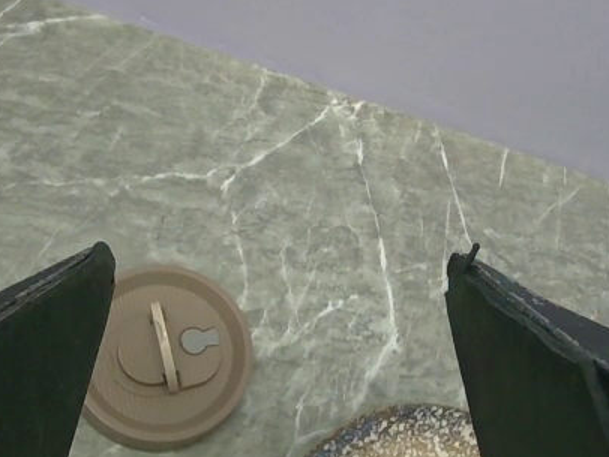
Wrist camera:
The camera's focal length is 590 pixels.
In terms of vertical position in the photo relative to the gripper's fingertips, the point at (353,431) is further down.
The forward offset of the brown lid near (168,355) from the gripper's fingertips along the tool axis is 70 millimetres.
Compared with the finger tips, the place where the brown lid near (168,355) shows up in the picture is lower.
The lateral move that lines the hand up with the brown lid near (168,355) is 76 millimetres to the left.
